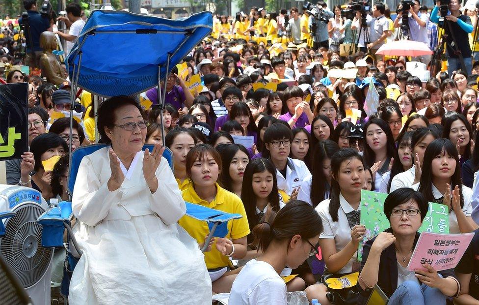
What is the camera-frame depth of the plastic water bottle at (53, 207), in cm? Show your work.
Opposite edges: (52, 198), (52, 217)
Actual size across the view ≈ 9.4 cm
Size in the image = 217 - 198 = 19 px
Focal length ≈ 650 px
Distance = focal length * actual size / size in the image = 650 * 9.4 / 19 = 321.6 cm
